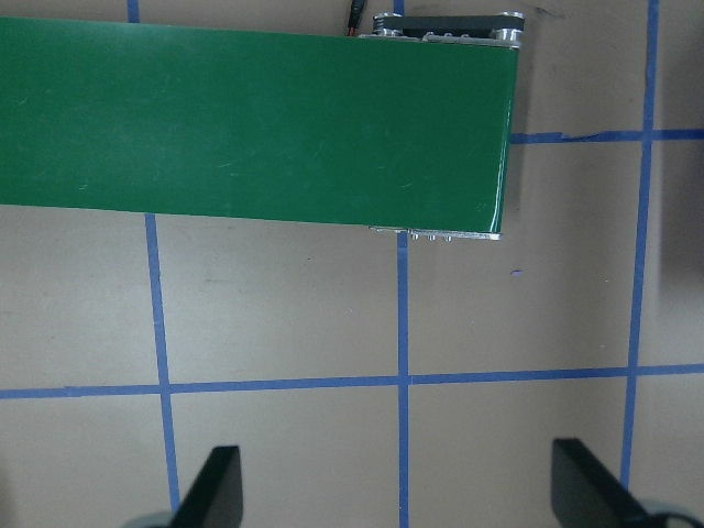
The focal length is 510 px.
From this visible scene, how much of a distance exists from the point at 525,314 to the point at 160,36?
16.41 inches

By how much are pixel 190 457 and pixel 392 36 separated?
45.7 cm

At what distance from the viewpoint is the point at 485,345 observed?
521mm

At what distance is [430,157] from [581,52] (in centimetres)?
19.5

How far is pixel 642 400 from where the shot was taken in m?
0.54

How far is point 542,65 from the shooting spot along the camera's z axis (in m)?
0.48

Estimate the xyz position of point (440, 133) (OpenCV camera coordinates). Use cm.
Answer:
(6.7, -10.4, 41.7)

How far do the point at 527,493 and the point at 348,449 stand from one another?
0.20 meters

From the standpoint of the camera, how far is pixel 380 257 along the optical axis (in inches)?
19.83

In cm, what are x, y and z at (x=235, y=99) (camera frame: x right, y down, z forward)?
(-9.9, -13.0, 41.0)

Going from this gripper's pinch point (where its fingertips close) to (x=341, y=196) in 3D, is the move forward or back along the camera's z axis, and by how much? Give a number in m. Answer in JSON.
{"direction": "forward", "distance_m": 0.262}

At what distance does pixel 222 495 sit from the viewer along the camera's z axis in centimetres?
12.6

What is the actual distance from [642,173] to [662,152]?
0.03 meters

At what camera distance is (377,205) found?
423 mm

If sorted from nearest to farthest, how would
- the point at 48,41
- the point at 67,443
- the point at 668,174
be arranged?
the point at 48,41 → the point at 668,174 → the point at 67,443

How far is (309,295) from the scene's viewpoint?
50.8cm

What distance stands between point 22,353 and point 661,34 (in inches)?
27.44

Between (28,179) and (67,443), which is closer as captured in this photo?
(28,179)

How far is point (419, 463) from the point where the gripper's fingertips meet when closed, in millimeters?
416

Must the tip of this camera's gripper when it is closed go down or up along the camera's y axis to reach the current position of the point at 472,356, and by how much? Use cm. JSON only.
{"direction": "down", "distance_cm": 3.9}

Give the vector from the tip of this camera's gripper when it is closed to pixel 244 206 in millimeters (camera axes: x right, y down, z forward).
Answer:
(-105, -105, 261)

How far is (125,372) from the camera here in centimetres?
51.7

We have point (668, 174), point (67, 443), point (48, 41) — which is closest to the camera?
point (48, 41)

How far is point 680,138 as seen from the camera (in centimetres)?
49.1

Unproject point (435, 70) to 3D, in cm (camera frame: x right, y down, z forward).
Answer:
(6.1, -15.3, 40.9)

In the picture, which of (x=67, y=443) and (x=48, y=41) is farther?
(x=67, y=443)
